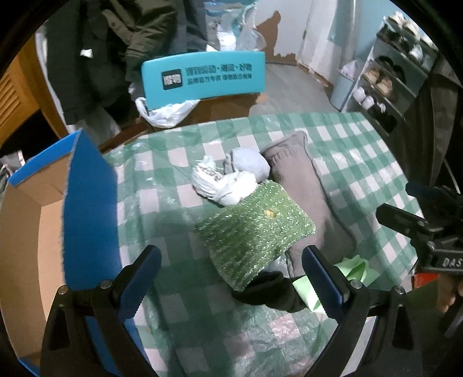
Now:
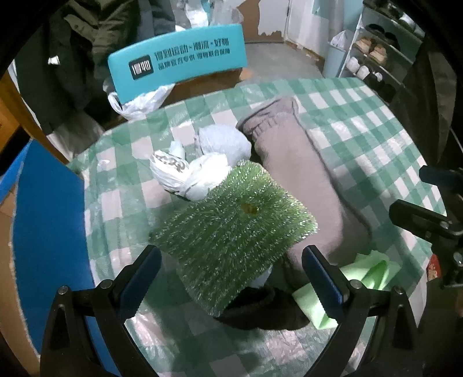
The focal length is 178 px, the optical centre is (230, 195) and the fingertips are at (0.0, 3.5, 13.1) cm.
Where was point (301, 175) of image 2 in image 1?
[306, 195]
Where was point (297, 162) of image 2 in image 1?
[304, 185]
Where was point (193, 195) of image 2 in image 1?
[226, 201]
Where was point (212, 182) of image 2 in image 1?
[242, 192]
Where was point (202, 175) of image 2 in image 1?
[235, 187]
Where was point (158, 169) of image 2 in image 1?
[200, 177]
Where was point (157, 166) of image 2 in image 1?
[200, 175]
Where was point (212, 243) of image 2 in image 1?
[244, 235]
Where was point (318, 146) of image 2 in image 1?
[320, 173]
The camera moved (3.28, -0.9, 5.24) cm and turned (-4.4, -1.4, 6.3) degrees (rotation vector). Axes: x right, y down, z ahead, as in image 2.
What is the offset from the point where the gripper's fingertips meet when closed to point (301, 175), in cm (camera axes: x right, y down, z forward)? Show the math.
Match in image 1: (306, 195)
Lens distortion: small
With the camera's turn undone = (306, 195) rotated by (4.4, 1.4, -6.3) degrees = (310, 173)
Disparity in x = 310 - 301 = 9 px, too small to triangulate
Estimated depth ≈ 14.8 cm
Right of the camera ≈ 6.3 cm
Down from the camera ≈ -1.8 cm
Offset = (right, down, depth) - fingertips = (6.3, -1.8, 14.8) - (0.0, 3.5, 13.1) = (6.3, -5.3, 1.7) cm
Between the fingers? no
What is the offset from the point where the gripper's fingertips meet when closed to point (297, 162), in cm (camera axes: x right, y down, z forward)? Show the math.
Match in image 1: (304, 185)
Lens distortion: small
With the camera's turn undone = (304, 185) rotated by (4.4, 1.4, -6.3) degrees = (308, 163)
Disparity in x = 308 - 297 = 11 px
Pixels from centre = 308 - 230 = 78 px
Depth = (focal length × move right - pixels from centre × move ahead) / disparity = (178 × 3.28 - 78 × 5.24) / 11 = (583.84 - 408.72) / 11 = 175.12 / 11 = 15.9 cm
Right of the camera ≈ 6.4 cm
Down from the camera ≈ -3.1 cm
Offset = (right, down, depth) - fingertips = (6.4, -3.1, 15.9) - (0.0, 3.5, 13.1) = (6.4, -6.6, 2.8) cm
Between the fingers? no
